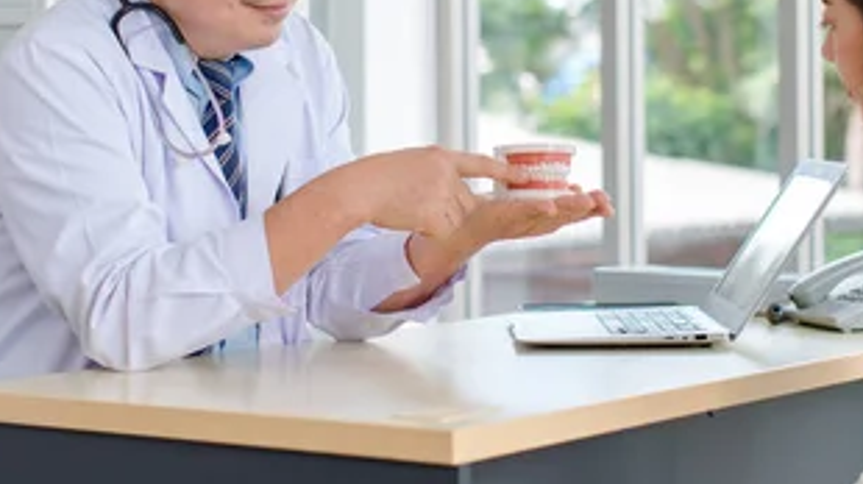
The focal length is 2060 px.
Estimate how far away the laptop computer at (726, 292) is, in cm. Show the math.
Edge pixels: (517, 345), (845, 167)
Physical size ~ 42.1 cm
Size in pixels = sqrt((845 - 517)**2 + (345 - 167)**2) = 373 px
Distance = focal length * physical size / size in pixels = 2060 * 42.1 / 373 = 232.5 cm
